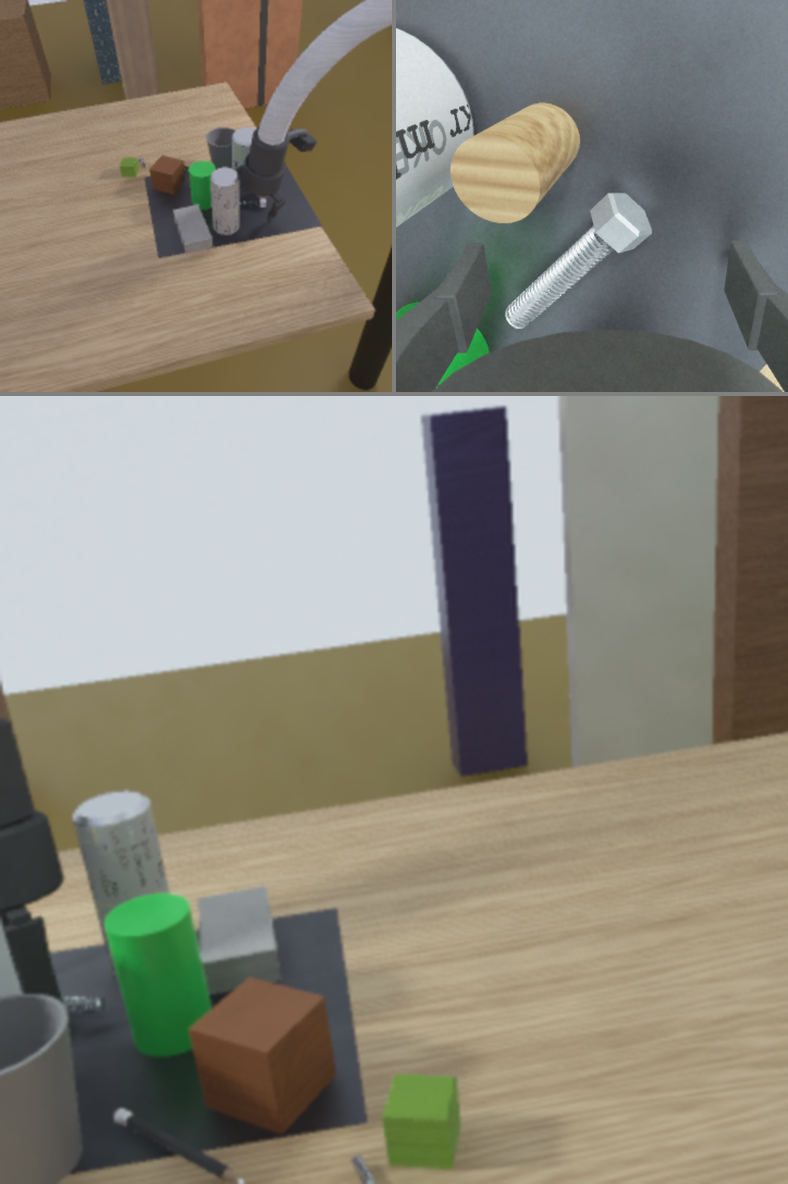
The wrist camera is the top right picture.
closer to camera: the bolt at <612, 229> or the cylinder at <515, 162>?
cylinder
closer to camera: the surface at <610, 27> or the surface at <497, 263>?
surface at <610, 27>
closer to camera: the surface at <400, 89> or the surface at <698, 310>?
surface at <400, 89>
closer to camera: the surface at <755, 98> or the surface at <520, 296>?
surface at <755, 98>
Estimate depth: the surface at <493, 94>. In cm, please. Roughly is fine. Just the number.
14
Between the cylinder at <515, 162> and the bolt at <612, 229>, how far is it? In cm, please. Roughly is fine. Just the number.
4
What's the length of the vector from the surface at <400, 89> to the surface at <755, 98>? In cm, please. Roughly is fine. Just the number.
11
